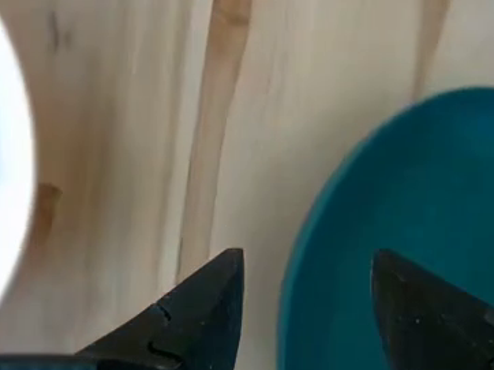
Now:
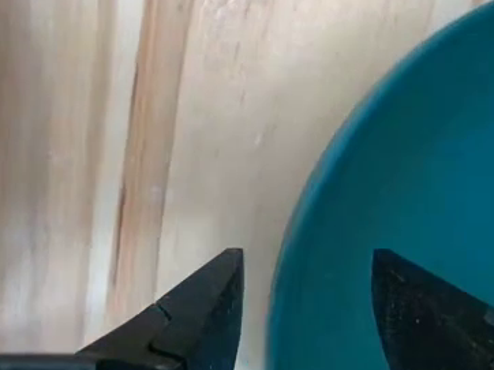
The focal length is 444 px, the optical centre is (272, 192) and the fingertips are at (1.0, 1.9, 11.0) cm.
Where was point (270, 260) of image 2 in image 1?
[278, 284]
